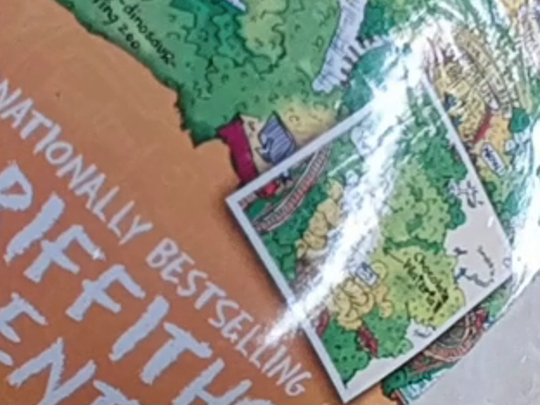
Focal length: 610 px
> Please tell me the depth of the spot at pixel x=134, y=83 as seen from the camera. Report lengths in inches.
3.1 inches
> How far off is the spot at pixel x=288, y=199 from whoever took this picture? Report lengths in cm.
8.5 centimeters
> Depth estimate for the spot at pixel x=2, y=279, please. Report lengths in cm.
7.4 centimeters
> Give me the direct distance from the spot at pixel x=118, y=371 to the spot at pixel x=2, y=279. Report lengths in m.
0.020 meters
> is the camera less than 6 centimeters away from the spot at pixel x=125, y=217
no
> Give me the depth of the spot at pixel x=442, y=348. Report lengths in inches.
3.7 inches
